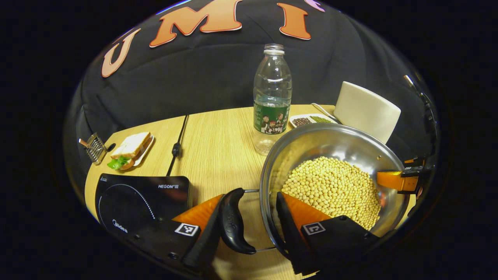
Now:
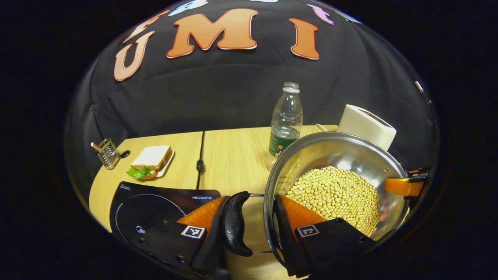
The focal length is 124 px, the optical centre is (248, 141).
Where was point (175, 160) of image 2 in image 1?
[155, 147]
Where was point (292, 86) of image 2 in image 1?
[275, 47]
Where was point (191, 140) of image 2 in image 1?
[173, 126]
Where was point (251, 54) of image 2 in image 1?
[236, 35]
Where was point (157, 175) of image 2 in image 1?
[134, 164]
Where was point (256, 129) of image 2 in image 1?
[244, 109]
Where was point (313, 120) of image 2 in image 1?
[308, 99]
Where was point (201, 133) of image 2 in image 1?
[184, 117]
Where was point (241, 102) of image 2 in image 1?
[226, 82]
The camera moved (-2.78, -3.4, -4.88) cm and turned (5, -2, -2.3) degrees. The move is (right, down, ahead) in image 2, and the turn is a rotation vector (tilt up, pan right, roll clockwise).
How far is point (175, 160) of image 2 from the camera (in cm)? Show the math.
Match in image 1: (155, 147)
Lens distortion: too large to triangulate
Depth by eye ≈ 32.8 cm
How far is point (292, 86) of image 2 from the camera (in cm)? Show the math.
Match in image 1: (275, 47)
Lens distortion: too large to triangulate
Depth by eye ≈ 19.7 cm
